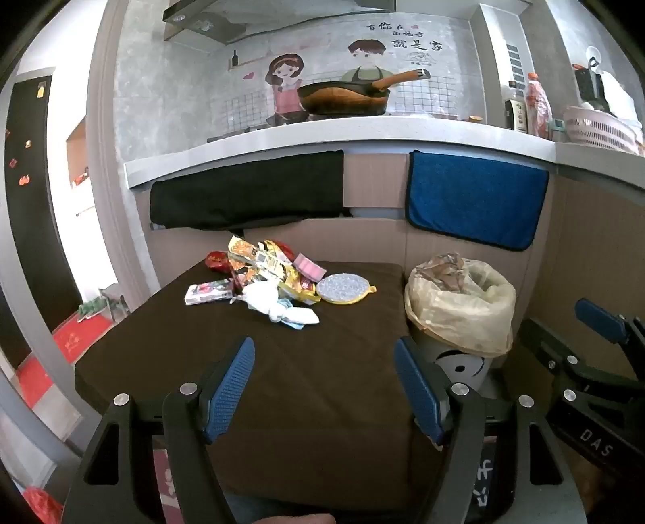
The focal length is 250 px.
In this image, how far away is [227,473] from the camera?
17.5 centimetres

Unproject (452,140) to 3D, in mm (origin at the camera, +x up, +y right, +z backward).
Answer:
(277, 271, -417)

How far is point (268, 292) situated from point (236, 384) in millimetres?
334

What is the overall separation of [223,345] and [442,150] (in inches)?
23.01

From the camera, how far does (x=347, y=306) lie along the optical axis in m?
0.448

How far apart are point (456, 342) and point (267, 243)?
42.6 cm

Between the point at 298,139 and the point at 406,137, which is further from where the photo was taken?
the point at 298,139

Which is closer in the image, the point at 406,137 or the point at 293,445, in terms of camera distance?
the point at 293,445

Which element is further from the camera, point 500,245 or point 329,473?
point 500,245

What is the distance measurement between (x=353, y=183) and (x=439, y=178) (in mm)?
197

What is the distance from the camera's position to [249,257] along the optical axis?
0.467m

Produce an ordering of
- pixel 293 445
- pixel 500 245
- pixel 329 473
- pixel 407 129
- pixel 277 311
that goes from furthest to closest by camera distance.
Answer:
pixel 500 245, pixel 407 129, pixel 277 311, pixel 293 445, pixel 329 473

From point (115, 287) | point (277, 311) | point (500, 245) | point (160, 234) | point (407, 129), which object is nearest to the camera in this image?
point (277, 311)

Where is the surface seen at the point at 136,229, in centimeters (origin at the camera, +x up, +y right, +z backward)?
(16.3, -71.4, -74.4)

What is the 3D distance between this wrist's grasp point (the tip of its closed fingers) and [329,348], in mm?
232

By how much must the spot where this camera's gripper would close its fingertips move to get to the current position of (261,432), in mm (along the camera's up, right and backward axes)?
(-143, -67, -96)

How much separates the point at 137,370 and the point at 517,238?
0.841 meters

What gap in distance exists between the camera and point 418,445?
0.658ft

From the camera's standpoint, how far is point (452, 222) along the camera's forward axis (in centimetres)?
51.1

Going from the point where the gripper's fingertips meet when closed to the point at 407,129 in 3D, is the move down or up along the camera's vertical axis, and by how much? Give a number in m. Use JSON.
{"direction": "up", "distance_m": 0.330}

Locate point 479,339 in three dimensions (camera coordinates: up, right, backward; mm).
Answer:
(-119, 275, -363)

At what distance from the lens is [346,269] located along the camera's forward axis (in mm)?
583

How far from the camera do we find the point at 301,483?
17.2 cm

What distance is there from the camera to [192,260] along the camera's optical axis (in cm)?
76.8

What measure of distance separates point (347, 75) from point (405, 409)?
118.5 centimetres

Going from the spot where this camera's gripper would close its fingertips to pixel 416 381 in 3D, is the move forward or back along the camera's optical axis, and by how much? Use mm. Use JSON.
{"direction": "back", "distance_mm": 52}

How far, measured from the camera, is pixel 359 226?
0.584 metres
